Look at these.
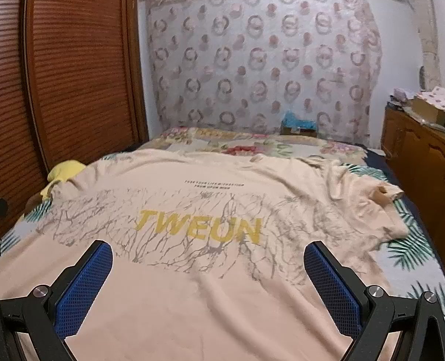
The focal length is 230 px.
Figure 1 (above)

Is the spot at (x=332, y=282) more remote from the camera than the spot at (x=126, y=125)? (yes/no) No.
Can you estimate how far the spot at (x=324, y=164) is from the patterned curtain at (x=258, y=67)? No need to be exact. Approx. 73 inches.
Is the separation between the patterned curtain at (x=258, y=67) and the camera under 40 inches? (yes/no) No.
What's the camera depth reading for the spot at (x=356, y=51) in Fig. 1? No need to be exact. Approx. 64 inches.
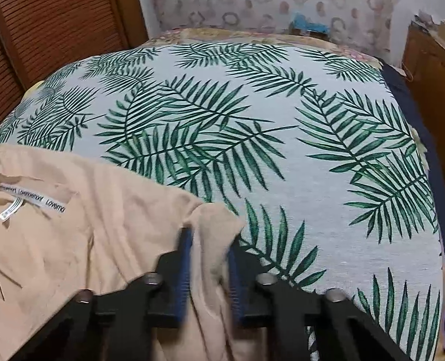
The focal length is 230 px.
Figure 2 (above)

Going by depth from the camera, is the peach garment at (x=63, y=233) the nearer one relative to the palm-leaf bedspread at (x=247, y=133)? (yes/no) Yes.
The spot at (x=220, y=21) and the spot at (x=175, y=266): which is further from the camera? The spot at (x=220, y=21).
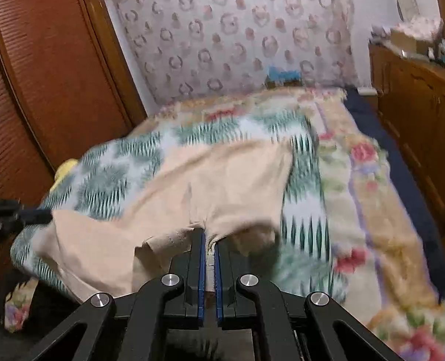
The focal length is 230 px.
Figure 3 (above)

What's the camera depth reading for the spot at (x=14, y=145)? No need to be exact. Approx. 28 inches.
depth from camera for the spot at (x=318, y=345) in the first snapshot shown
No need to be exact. Approx. 6 inches.
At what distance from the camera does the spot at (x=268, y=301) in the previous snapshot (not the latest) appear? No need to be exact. Approx. 3 inches.
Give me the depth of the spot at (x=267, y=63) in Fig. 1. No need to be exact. Approx. 76 inches.
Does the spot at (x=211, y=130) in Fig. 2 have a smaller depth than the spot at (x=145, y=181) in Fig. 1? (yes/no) Yes.
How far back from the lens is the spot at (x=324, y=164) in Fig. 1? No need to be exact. Approx. 17 inches.
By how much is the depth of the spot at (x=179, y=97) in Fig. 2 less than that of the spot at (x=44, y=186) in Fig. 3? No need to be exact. 25 inches.
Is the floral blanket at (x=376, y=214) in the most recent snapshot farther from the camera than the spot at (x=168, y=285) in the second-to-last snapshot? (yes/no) Yes.
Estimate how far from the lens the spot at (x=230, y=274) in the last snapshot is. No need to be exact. Approx. 4 inches.
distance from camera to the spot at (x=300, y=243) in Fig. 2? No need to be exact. Approx. 5 inches.
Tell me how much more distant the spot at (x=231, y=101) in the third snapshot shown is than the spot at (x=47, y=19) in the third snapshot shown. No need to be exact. Approx. 29 inches.
